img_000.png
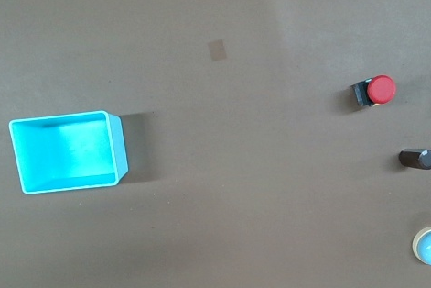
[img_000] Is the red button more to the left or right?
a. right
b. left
a
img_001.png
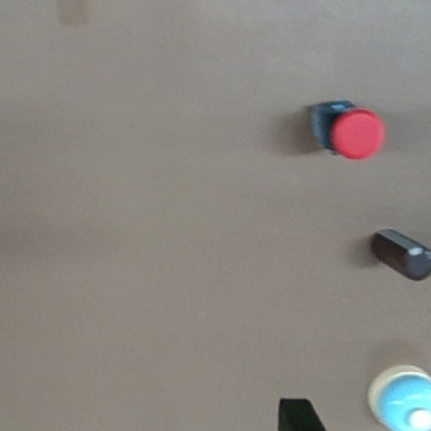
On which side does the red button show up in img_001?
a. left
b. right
b
